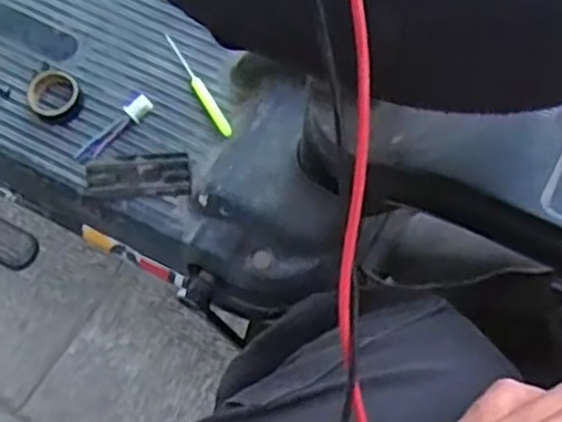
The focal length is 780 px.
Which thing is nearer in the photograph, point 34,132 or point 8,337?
point 34,132

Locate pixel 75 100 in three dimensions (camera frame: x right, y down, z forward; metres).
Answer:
(-0.173, -0.092, 0.665)

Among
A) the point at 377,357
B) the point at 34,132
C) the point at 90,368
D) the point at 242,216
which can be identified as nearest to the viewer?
the point at 377,357

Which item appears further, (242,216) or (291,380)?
(242,216)

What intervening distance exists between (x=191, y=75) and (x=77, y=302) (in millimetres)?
342

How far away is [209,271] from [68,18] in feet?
0.963

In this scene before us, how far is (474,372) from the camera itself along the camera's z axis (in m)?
0.395

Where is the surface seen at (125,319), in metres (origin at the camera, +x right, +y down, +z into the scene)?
(-0.176, 0.123, 0.881)

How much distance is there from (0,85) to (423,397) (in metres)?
0.483

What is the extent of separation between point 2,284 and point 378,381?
2.064ft

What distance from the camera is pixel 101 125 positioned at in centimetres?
65.7

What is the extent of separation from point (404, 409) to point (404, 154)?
0.474 ft

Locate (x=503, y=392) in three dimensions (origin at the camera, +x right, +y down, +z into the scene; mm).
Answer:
(99, 80, 340)

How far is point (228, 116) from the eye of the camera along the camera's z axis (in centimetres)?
65.8

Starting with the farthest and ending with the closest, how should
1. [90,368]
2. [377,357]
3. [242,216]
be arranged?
[90,368] > [242,216] > [377,357]

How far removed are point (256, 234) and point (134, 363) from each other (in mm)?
339

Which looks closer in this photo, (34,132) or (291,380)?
(291,380)

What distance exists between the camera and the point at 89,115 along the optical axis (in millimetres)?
666

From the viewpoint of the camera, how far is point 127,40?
2.332ft

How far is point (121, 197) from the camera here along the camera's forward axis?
0.620m

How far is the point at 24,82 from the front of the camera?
68.0 cm

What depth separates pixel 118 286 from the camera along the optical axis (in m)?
0.902

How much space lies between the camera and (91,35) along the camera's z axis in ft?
2.335
